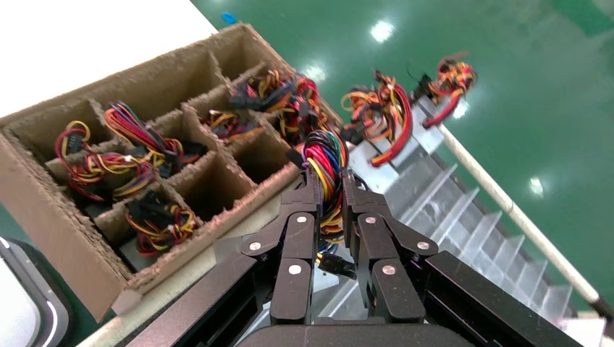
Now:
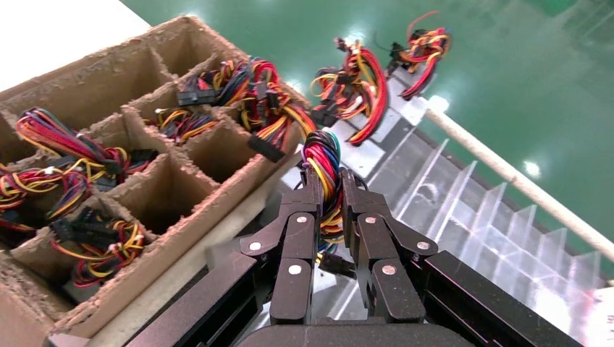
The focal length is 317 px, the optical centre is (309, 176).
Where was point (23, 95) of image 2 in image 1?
[106, 86]
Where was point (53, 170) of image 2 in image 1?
[131, 158]
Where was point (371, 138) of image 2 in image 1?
[391, 162]
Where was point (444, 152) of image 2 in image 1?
[452, 175]
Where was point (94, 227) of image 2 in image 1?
[156, 208]
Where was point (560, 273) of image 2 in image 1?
[534, 299]
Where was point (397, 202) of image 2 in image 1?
[402, 215]
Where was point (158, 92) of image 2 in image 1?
[212, 94]
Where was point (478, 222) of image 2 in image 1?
[471, 243]
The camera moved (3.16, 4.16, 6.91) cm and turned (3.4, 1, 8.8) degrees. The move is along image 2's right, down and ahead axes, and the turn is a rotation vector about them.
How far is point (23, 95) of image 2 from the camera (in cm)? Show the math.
Match in image 1: (106, 86)
Lens distortion: small
Corrected for the turn = (106, 86) rotated by (-3.4, -1, -8.8) degrees = (91, 137)
Parallax in x = 91 − 23 = 68 px
Pixels from centre = 91 − 309 = -218 px
Depth = (focal length × move right − pixels from centre × move ahead) / parallax = (317 × 3.16 − (-218) × 6.91) / 68 = (1001.72 − (-1506.38)) / 68 = 2508.1 / 68 = 36.9 cm
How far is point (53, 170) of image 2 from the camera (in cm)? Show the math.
Match in image 1: (131, 158)
Lens distortion: small
Corrected for the turn = (131, 158) rotated by (-3.4, -1, -8.8) degrees = (124, 205)
Parallax in x = 124 − 53 = 71 px
Pixels from centre = 124 − 309 = -185 px
Depth = (focal length × move right − pixels from centre × move ahead) / parallax = (317 × 3.16 − (-185) × 6.91) / 71 = (1001.72 − (-1278.35)) / 71 = 2280.07 / 71 = 32.1 cm
